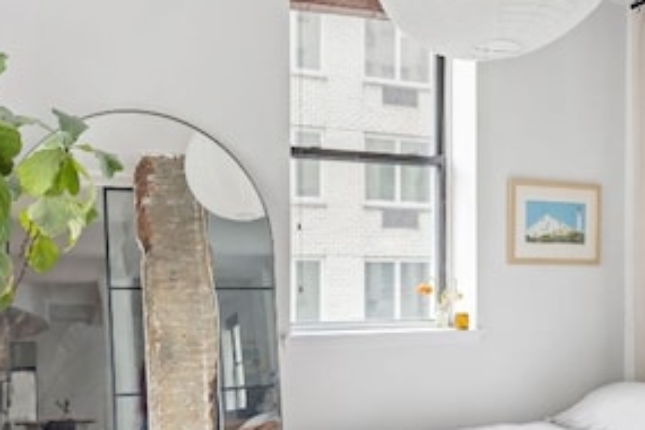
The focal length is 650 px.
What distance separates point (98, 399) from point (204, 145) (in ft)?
3.49

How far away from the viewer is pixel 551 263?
138 inches

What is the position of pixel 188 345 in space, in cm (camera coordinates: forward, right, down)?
(241, -51, 50)

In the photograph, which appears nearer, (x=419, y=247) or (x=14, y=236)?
(x=14, y=236)

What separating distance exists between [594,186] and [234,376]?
2.22m

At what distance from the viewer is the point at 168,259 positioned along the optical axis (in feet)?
7.95

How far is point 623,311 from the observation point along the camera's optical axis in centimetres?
370

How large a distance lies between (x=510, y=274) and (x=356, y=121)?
1076 mm

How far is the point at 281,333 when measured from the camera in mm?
2729

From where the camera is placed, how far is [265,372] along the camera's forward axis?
8.41ft

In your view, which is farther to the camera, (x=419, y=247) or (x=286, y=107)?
(x=419, y=247)

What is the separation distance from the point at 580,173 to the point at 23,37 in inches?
109

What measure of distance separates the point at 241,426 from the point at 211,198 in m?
0.90

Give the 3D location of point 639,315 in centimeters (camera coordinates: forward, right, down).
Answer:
(359, 158, 54)

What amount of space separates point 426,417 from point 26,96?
7.34ft

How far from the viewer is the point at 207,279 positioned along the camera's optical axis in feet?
8.17

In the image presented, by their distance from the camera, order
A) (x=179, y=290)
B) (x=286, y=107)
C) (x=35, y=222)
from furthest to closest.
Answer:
(x=286, y=107) → (x=179, y=290) → (x=35, y=222)

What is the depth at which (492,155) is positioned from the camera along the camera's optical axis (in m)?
3.39

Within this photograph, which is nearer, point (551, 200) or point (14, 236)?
point (14, 236)

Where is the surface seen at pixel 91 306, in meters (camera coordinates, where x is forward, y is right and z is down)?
(2.26, -0.84, 0.33)

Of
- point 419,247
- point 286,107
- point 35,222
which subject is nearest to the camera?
point 35,222

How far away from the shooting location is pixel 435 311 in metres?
3.34

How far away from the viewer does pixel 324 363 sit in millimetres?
2850
